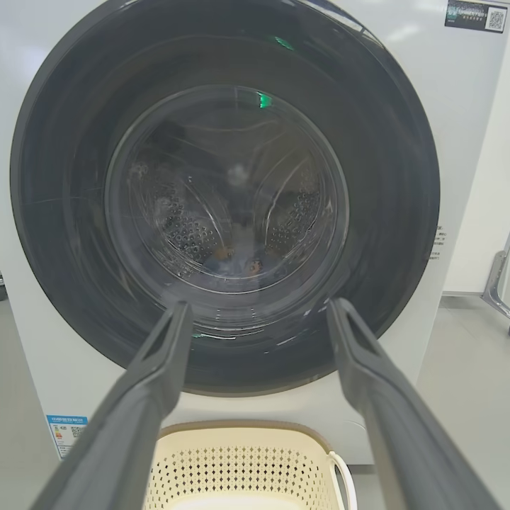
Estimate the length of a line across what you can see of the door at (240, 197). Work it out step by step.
True span ≈ 43.5 cm
Endpoints: (12, 197), (440, 197)
Span in pixels = 440 − 12 = 428 px
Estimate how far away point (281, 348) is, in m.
0.430
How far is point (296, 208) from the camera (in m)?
0.414
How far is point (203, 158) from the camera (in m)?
0.400
